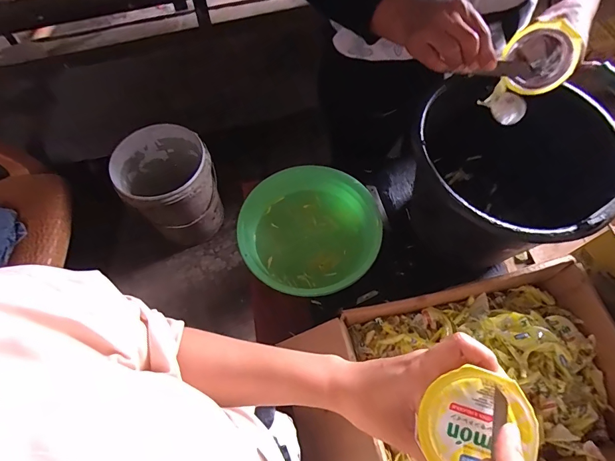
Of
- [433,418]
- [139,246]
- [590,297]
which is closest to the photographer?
[433,418]

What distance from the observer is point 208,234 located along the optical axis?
4.614ft

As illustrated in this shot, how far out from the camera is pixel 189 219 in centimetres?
124.1

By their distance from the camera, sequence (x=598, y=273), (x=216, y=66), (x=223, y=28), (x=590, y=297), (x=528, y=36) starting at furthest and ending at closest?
(x=216, y=66)
(x=223, y=28)
(x=598, y=273)
(x=590, y=297)
(x=528, y=36)

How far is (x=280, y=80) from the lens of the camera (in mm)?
1251

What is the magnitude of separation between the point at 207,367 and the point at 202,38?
1022 mm

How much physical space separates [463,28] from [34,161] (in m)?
1.293

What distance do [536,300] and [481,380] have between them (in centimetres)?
37.7

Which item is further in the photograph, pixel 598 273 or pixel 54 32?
pixel 54 32

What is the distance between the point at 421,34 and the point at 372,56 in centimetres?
21.9

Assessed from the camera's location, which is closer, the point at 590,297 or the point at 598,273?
the point at 590,297

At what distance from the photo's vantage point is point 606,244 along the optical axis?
539mm

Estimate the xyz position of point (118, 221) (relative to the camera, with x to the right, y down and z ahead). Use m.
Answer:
(-0.698, -0.033, 1.363)

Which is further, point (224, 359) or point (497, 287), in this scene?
point (497, 287)

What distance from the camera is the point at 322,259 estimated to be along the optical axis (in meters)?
0.628

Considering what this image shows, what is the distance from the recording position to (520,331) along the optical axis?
0.484 metres

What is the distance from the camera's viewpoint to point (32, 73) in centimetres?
118.6

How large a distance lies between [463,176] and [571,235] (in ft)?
0.818

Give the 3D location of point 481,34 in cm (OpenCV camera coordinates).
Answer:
(19.2, -21.6, 40.7)

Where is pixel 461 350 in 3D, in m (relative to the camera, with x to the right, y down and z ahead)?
(0.106, 0.082, 0.254)

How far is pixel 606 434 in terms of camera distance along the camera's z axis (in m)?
0.485

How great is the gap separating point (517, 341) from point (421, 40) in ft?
1.282

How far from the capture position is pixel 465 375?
0.809 feet
